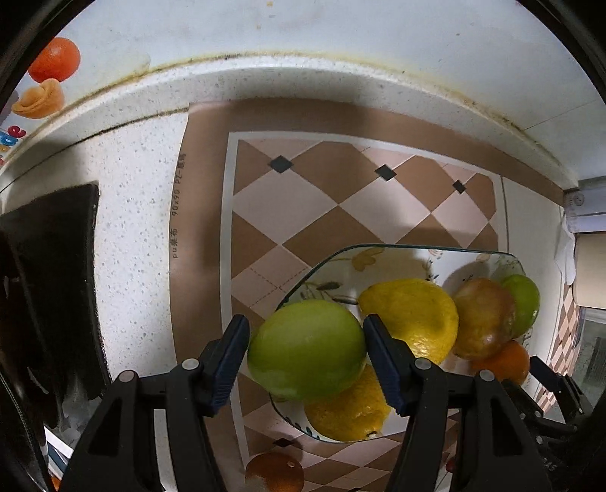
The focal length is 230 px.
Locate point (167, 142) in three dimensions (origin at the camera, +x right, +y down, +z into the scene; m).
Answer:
(-0.116, -0.097, 0.153)

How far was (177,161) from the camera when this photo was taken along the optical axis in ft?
0.505

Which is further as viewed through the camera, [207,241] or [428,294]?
[207,241]

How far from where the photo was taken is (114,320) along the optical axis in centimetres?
14.9

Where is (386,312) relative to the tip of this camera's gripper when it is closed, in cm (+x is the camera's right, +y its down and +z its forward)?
(4.5, -0.4, -1.0)

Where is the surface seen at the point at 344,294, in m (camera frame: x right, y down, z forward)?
(0.027, 0.026, 0.159)

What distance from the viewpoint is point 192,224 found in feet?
0.512

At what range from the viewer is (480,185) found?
0.606 ft

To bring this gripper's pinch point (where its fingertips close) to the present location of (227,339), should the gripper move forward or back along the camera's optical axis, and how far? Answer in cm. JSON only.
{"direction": "back", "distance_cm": 4.2}

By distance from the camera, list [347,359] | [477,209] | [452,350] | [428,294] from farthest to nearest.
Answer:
[477,209] > [452,350] > [428,294] > [347,359]

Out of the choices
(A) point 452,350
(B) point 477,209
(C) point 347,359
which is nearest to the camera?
(C) point 347,359

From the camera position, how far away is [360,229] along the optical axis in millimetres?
170

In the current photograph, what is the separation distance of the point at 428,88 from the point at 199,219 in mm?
211

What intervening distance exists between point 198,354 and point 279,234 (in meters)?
0.113

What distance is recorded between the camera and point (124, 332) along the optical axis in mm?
150

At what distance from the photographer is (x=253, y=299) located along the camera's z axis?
162 mm

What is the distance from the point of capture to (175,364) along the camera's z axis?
155 mm

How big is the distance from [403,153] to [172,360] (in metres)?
0.262

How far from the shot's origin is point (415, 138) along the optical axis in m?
0.175

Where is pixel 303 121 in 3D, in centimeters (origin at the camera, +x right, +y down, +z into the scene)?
(-0.1, -10.9, 16.4)

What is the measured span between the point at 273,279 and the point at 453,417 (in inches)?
10.73

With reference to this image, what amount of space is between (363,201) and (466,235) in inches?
4.39

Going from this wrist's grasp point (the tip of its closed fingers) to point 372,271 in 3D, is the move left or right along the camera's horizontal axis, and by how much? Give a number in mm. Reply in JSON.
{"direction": "right", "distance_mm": 46}

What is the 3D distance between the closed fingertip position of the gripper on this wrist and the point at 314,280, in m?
0.024

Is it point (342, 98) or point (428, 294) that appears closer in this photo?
point (428, 294)
